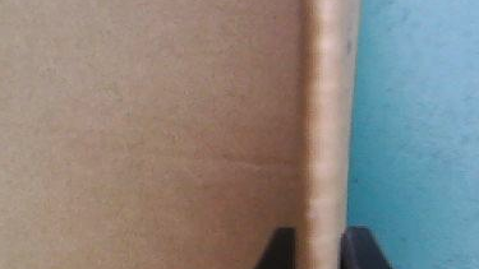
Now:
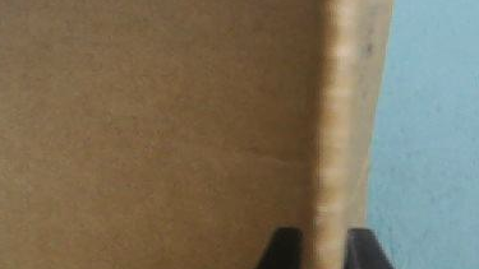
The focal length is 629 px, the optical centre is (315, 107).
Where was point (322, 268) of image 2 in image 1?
moved
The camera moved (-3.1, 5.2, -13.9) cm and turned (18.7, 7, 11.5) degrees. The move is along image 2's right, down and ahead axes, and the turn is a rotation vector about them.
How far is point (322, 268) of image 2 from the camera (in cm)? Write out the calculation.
Match in image 1: it moved, so can't triangulate
Depth ≈ 9.6 cm
